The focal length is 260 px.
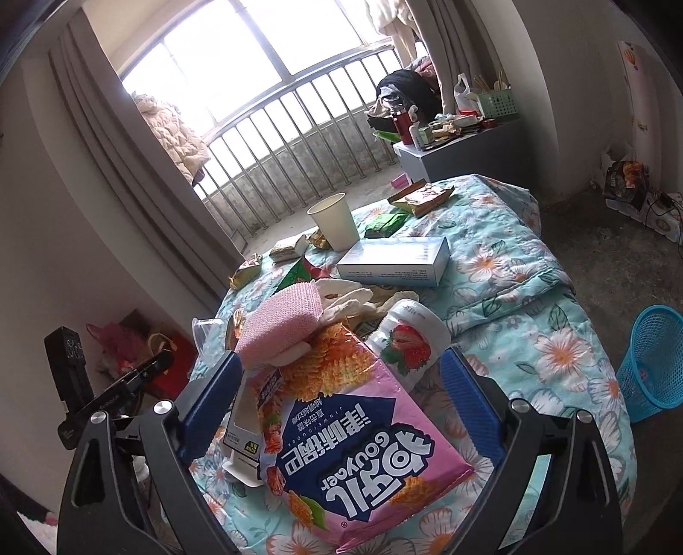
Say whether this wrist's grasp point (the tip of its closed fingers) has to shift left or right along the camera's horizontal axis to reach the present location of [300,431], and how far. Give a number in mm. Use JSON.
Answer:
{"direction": "left", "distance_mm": 31}

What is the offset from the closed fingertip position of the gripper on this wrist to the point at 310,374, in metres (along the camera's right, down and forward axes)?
(-0.026, 0.043, 0.089)

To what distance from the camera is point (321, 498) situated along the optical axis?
0.444ft

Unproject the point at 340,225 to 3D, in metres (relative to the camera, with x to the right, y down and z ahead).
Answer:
(0.003, -0.095, 0.428)

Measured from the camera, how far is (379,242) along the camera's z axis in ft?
1.162

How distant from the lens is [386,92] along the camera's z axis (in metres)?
1.236

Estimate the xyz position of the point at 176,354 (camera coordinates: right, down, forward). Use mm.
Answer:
(-858, 382, 1161)

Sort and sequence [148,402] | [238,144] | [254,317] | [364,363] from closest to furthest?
[364,363]
[254,317]
[148,402]
[238,144]

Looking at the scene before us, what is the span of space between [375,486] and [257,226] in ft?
8.581

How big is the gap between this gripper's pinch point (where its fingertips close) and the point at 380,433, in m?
0.073

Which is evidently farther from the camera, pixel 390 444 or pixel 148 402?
pixel 148 402

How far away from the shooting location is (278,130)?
6.356 ft

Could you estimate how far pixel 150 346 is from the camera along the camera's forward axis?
1.006 metres

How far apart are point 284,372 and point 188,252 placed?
52.38 inches

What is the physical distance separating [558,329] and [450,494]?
0.180 meters

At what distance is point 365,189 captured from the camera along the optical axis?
2009mm

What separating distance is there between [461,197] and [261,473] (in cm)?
47.0

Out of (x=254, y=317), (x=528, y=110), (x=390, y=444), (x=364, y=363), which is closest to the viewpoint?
(x=390, y=444)

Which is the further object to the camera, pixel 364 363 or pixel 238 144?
pixel 238 144

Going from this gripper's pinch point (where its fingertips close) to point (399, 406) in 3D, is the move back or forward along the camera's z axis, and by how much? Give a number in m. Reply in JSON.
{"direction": "forward", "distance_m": 0.029}

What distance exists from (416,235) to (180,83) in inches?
107.86

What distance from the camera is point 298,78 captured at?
1.729 meters

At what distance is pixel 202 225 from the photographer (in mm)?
1226

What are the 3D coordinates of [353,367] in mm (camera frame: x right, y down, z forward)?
(12, 66, 198)

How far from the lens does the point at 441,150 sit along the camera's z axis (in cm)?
86.3

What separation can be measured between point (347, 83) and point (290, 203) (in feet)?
4.033

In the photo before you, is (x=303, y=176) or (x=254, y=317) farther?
(x=303, y=176)
